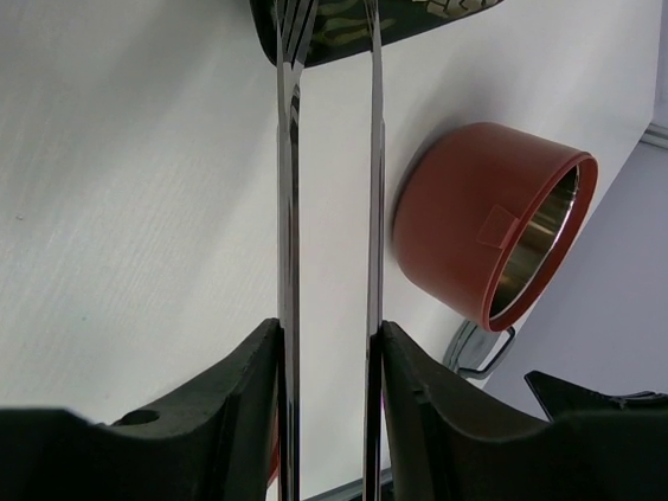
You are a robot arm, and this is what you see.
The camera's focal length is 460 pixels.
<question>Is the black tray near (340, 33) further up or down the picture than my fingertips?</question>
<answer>up</answer>
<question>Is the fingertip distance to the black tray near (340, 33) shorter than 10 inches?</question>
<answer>yep</answer>
